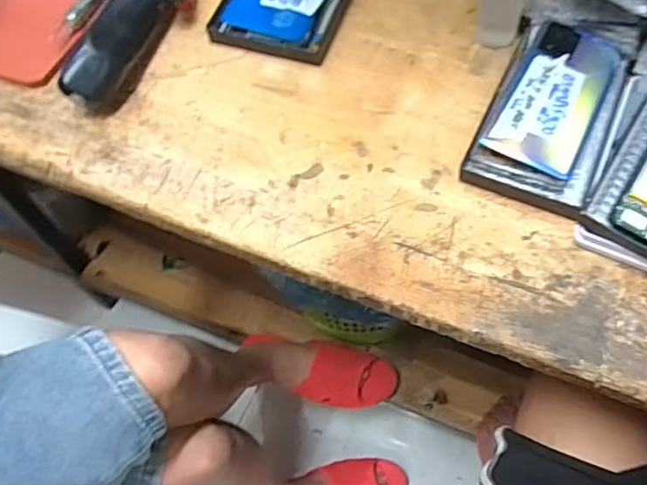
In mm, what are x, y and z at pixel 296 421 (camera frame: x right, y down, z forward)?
(-42, 324, 1072)

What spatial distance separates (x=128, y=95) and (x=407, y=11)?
0.812 ft

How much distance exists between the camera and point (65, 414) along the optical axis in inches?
19.49

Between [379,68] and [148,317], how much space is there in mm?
873

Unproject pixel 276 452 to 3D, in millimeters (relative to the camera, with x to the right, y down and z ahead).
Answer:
(-76, 373, 1054)

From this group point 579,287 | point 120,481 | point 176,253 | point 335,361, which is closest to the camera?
point 579,287

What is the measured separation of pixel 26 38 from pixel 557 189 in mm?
469

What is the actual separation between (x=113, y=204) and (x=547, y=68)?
0.346 meters

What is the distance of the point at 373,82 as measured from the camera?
0.511 m

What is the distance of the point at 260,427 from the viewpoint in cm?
108.1

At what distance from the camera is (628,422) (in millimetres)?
444

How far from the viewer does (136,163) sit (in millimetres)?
484

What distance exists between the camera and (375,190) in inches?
17.96

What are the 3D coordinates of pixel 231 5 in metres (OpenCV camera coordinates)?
(-0.069, -0.194, 0.543)

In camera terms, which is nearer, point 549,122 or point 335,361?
point 549,122

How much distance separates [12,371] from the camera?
1.666ft

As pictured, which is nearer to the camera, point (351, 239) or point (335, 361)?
point (351, 239)

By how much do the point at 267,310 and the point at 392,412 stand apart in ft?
0.921

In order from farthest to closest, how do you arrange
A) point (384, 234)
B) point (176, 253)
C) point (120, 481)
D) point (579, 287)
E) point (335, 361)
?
point (176, 253) > point (335, 361) > point (120, 481) > point (384, 234) > point (579, 287)

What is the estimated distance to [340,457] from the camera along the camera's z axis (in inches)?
40.14

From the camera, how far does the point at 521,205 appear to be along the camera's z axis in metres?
0.436

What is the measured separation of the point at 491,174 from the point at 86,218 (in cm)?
81.9

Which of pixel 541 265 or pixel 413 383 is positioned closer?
pixel 541 265
